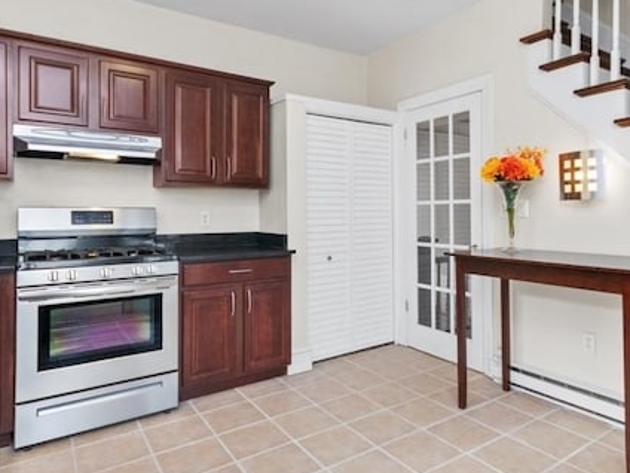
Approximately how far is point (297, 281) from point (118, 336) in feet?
4.12

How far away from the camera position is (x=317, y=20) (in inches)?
144

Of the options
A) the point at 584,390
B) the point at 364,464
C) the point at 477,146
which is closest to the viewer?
the point at 364,464

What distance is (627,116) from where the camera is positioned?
2429 millimetres

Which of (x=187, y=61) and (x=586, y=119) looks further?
(x=187, y=61)

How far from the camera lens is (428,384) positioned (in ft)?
10.5

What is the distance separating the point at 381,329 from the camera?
4059 mm

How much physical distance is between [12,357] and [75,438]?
1.78 ft

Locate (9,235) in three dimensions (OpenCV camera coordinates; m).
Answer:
(-1.86, -0.01, 3.04)

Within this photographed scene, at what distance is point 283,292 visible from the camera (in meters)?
3.45

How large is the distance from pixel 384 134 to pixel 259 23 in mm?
1356

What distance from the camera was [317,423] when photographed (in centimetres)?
271

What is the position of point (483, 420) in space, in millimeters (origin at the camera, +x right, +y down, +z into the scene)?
(970, 1047, 2651)

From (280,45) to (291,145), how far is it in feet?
3.68

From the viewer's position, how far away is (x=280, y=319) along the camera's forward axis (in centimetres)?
343

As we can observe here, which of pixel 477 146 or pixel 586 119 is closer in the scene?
pixel 586 119

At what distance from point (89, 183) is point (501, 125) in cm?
283

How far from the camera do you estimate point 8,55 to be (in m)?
2.73

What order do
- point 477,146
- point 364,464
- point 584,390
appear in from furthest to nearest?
point 477,146, point 584,390, point 364,464

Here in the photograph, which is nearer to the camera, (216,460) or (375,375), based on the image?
(216,460)

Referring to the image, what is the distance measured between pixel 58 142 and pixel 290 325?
74.5 inches

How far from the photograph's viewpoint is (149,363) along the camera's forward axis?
9.50ft

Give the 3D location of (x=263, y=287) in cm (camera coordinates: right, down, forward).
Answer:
(-35, 36, 336)
